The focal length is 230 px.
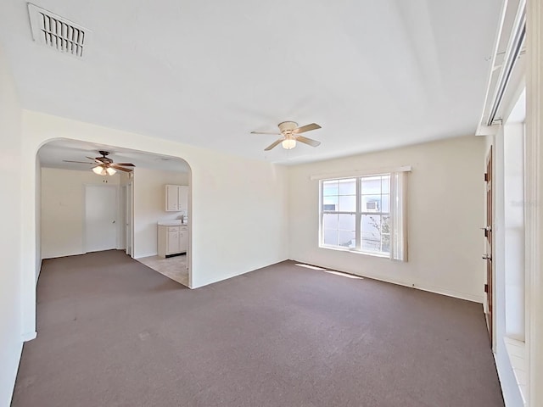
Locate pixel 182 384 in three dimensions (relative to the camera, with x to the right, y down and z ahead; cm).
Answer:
(-70, 143, 185)

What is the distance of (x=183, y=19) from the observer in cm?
127

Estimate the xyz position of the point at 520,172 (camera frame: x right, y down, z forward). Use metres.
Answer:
(1.84, -0.23, 1.73)

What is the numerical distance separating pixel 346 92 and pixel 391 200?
98.8 inches

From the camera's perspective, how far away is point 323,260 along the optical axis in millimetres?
5062

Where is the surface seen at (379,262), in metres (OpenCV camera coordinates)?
(1.94, 1.06, 4.20)

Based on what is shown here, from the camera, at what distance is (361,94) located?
210cm

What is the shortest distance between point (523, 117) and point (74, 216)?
8.59 m

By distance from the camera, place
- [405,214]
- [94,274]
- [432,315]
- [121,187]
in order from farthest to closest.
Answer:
[121,187] → [94,274] → [405,214] → [432,315]

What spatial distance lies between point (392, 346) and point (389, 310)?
818mm

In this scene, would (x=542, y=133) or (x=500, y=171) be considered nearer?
(x=542, y=133)

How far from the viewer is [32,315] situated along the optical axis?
2.43m

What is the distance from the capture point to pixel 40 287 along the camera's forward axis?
12.8 ft

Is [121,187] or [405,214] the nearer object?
[405,214]

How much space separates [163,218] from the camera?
665cm

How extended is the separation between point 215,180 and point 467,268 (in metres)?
4.15

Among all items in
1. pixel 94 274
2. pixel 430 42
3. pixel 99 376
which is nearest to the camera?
pixel 430 42

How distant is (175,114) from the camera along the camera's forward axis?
254 cm

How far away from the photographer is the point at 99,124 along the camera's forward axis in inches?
111

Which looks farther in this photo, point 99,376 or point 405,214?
point 405,214

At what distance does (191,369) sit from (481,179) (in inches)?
165

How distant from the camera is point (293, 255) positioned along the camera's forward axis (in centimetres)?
570

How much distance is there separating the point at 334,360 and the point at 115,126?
3.55m
